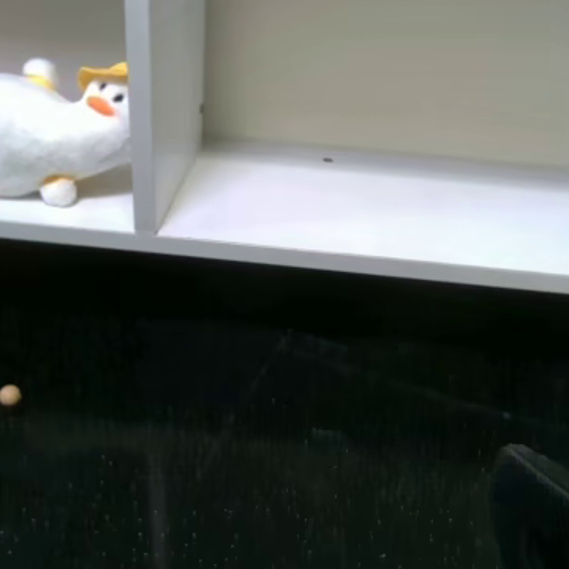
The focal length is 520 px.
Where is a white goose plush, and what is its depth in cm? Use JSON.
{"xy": [37, 141], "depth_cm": 32.1}
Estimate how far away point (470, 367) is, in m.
0.366
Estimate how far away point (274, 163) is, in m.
0.431
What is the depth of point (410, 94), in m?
0.435
